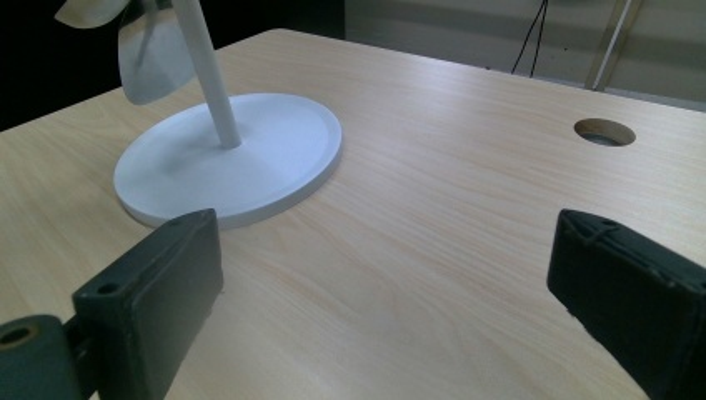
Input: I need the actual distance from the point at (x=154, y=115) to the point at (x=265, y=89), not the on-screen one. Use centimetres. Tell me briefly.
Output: Between the point at (x=154, y=115) and the point at (x=265, y=89), the distance is 13.5 cm.
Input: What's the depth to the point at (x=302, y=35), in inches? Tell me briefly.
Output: In camera coordinates, the point at (x=302, y=35) has a depth of 23.6 in.
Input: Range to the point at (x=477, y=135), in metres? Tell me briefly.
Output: The distance between the lens and the point at (x=477, y=135) is 0.336 m.
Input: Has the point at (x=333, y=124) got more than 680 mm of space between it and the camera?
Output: no
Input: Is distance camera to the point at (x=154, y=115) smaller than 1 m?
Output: yes
